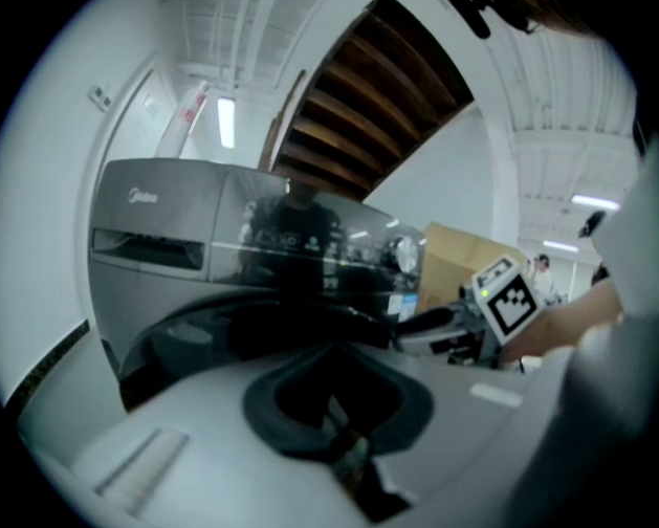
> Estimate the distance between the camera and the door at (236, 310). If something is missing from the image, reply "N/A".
15.3 centimetres
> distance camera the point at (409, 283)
29.4 centimetres
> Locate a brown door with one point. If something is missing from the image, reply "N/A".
N/A
